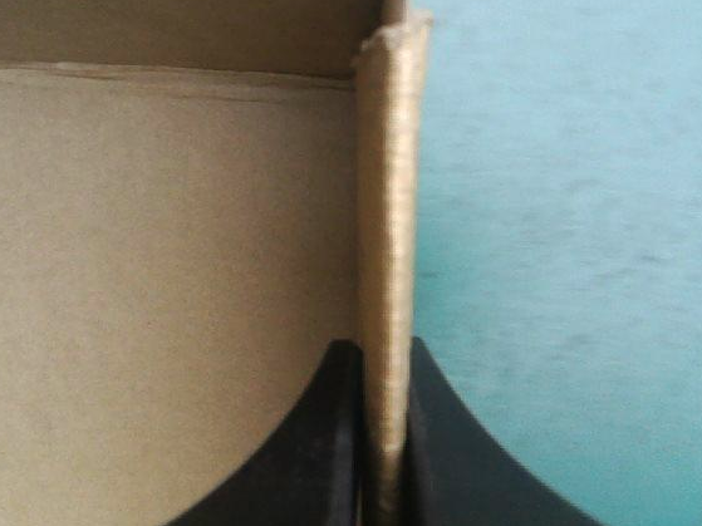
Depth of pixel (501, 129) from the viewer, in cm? Approximately 18.1 cm.
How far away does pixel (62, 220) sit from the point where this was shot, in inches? Its depth is about 7.0 in.
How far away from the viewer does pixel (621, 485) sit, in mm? 203 mm.
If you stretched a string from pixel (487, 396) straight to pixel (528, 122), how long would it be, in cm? Best guess: 8.6 cm.
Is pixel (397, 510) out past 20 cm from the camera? No
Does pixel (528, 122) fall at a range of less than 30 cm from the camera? Yes
